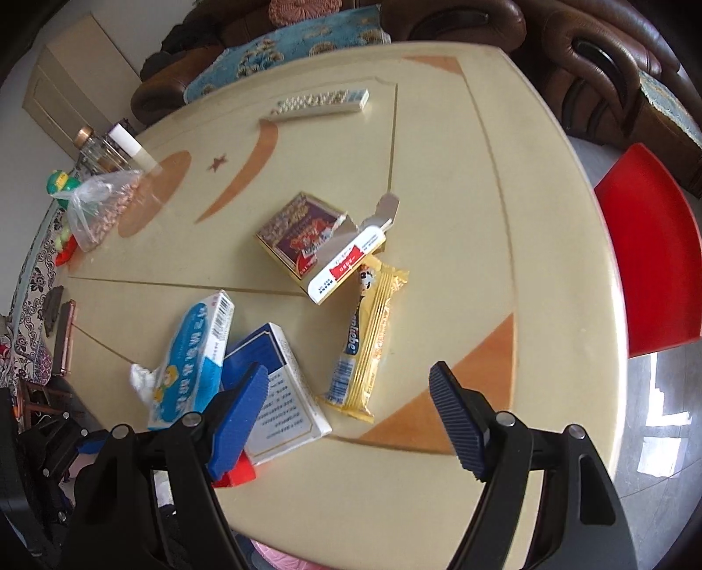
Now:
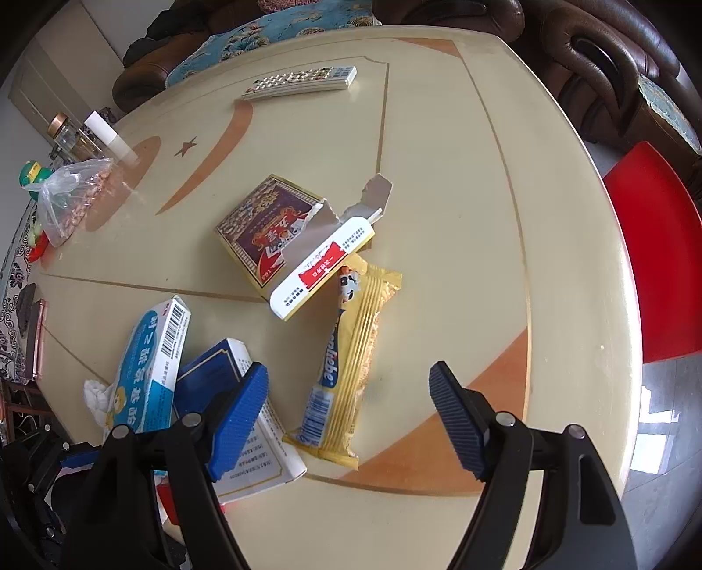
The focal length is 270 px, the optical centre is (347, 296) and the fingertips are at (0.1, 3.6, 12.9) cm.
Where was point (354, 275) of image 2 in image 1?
[371, 271]
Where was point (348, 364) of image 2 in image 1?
[366, 338]
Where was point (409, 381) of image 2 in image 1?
[414, 355]
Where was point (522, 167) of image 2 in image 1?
[513, 178]
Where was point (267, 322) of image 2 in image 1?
[301, 309]
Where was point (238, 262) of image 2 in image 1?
[278, 262]
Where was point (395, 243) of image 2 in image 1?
[404, 245]
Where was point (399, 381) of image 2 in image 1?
[407, 355]
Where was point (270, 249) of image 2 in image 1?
[305, 251]
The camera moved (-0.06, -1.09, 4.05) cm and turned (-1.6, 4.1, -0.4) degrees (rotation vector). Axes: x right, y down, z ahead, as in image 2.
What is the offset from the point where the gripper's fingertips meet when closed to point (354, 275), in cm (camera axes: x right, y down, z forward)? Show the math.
In image 1: (371, 271)
Lens distortion: too large to triangulate
Depth ≈ 13.5 cm
Right of the camera = (x - centre x) · depth / focal length = (354 - 347) · 13.5 / 270 = 0.3 cm
Down from the camera = (y - centre y) · depth / focal length = (275 - 296) · 13.5 / 270 = -1.1 cm
From the fingertips = (right, down, depth) - fingertips = (0.3, -1.1, 13.5) - (0.1, 3.6, 12.9) = (0.2, -4.7, 0.6) cm
Between the fingers? no
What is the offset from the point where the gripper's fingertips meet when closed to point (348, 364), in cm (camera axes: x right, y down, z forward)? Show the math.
In image 1: (366, 338)
Lens distortion: small
With the camera's turn undone = (366, 338) rotated by (1.6, -4.1, 0.4) degrees = (346, 330)
Parallax in y = 330 - 364 = -34 px
Pixels from centre = 330 - 296 = 34 px
Depth = (focal length · move down - pixels from centre · move ahead) / parallax = (270 · (-1.09) - 34 · 4.05) / (-34) = (-294.3 - 137.7) / (-34) = -432 / (-34) = 12.7 cm
Right of the camera = (x - centre x) · depth / focal length = (348 - 347) · 12.7 / 270 = 0.0 cm
Down from the camera = (y - centre y) · depth / focal length = (364 - 296) · 12.7 / 270 = 3.2 cm
From the fingertips = (right, down, depth) - fingertips = (0.0, 3.2, 12.7) - (0.1, 3.6, 12.9) = (-0.1, -0.4, -0.2) cm
Between the fingers? yes
